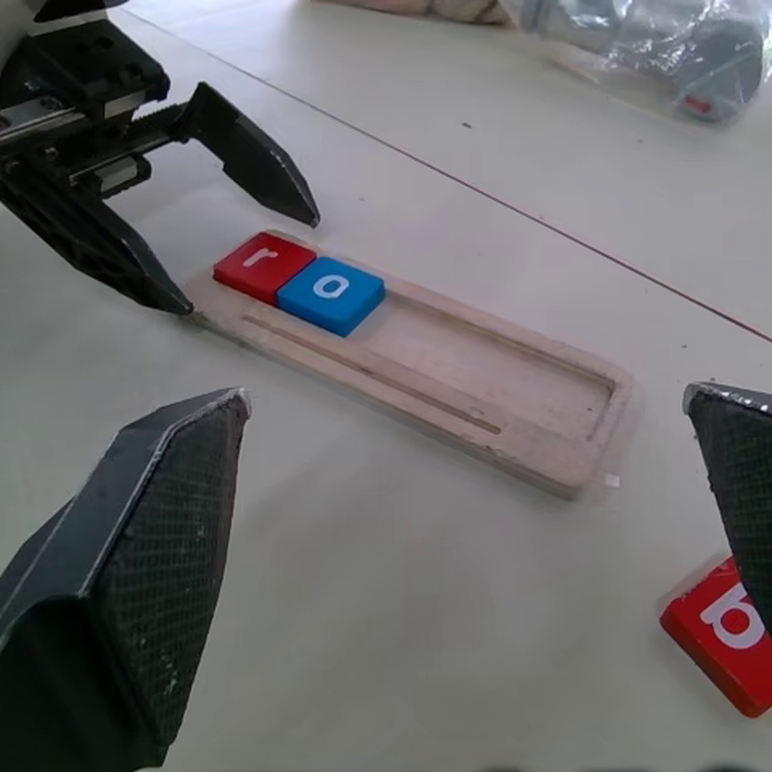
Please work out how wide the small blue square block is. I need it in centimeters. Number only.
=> 3
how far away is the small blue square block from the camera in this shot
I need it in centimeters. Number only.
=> 24
